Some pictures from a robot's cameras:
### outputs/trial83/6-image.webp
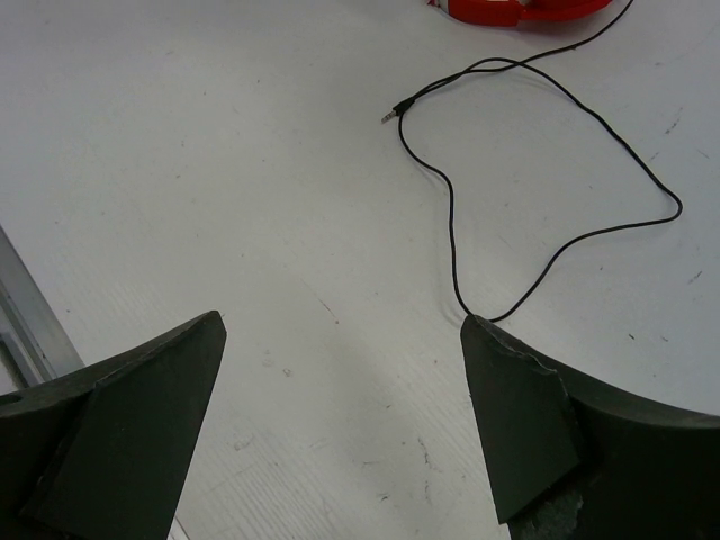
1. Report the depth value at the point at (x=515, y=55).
It's roughly 39.5 cm from the lens.
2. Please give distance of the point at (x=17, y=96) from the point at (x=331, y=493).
Looks like 44.7 cm.
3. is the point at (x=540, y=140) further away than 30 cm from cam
Yes.
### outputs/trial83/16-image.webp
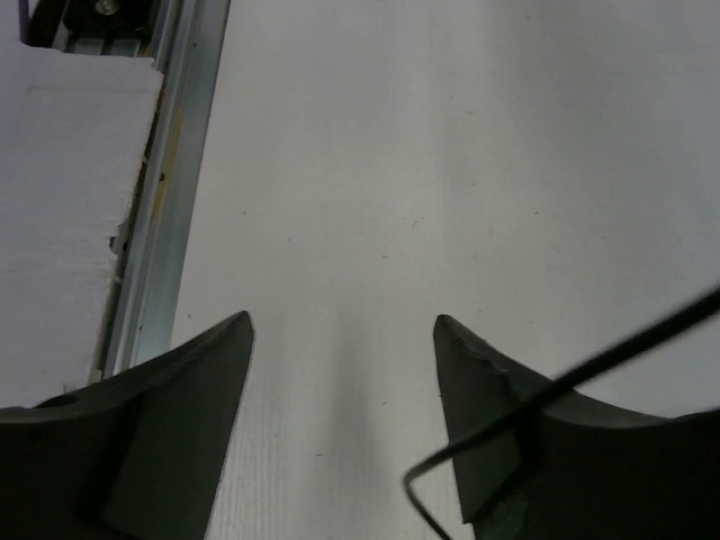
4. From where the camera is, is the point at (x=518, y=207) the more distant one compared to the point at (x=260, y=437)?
Yes.
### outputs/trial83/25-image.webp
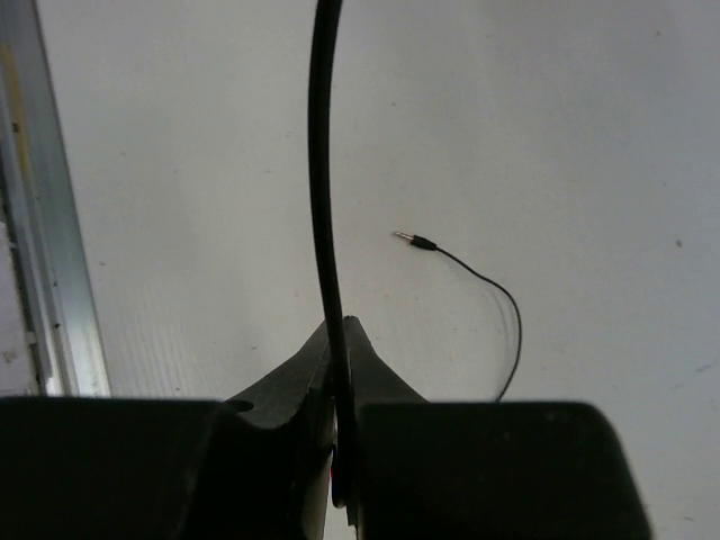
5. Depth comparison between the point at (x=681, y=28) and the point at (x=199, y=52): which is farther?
The point at (x=681, y=28) is more distant.
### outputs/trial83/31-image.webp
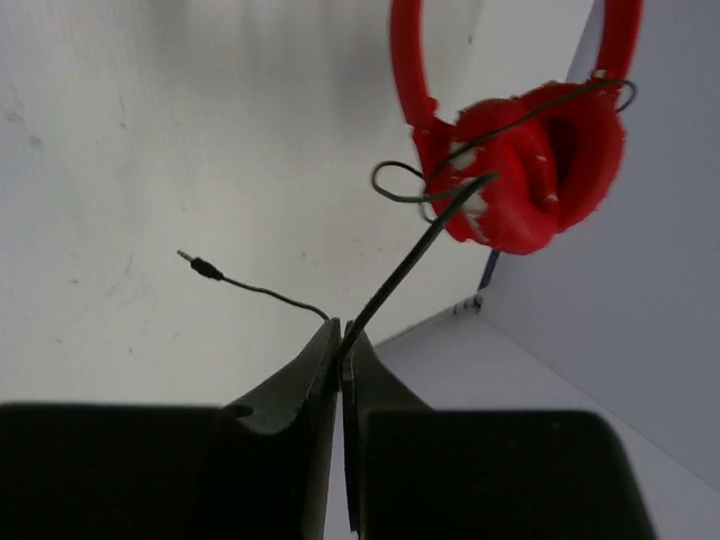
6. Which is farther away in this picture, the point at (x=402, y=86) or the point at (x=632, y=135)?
The point at (x=632, y=135), it's more distant.
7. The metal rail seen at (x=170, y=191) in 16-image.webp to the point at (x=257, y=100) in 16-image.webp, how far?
I get 10.0 cm.
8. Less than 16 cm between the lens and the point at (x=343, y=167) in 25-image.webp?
No.
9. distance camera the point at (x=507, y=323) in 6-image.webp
30.4 cm, roughly.
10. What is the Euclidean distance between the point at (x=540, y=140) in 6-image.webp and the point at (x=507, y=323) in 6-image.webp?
About 16.1 cm, straight-line.
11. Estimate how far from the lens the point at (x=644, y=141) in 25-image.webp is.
Approximately 40.2 cm.
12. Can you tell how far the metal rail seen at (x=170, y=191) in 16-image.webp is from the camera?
Depth: 31.3 cm.
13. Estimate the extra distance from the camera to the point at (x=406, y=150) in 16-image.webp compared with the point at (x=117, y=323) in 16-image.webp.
5.4 cm farther.
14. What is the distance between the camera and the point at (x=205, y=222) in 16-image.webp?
It's roughly 30.5 cm from the lens.
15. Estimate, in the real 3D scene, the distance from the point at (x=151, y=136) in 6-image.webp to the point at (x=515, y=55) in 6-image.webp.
~33.2 cm
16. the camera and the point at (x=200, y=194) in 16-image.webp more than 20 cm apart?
Yes.
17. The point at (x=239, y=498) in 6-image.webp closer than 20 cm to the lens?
No.
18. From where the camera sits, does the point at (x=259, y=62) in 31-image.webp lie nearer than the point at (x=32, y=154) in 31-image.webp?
No.
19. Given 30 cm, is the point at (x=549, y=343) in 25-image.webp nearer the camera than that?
No.
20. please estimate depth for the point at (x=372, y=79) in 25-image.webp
Depth: 35.7 cm.
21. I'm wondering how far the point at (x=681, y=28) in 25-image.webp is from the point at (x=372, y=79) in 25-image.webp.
Somewhere around 32.3 cm.
